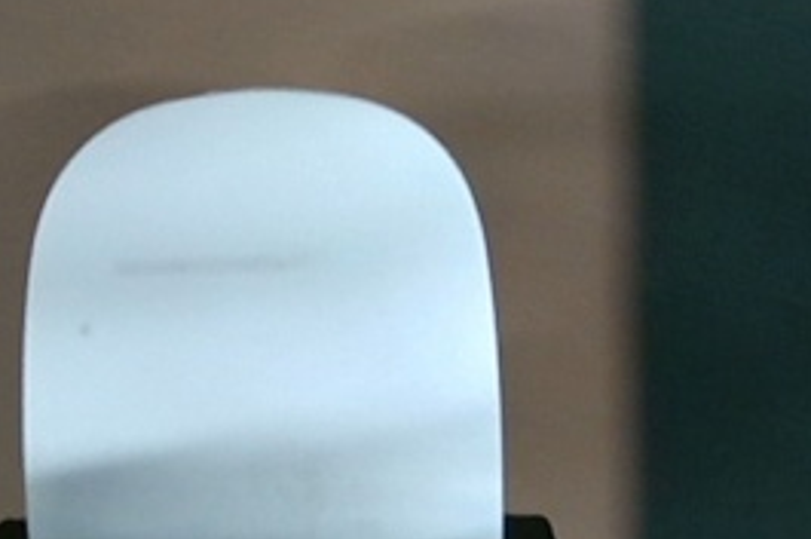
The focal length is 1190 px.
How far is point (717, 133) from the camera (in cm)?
21.0
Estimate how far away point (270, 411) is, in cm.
14.3
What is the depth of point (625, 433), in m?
0.226
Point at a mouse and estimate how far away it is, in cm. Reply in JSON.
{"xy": [261, 387], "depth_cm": 14.4}
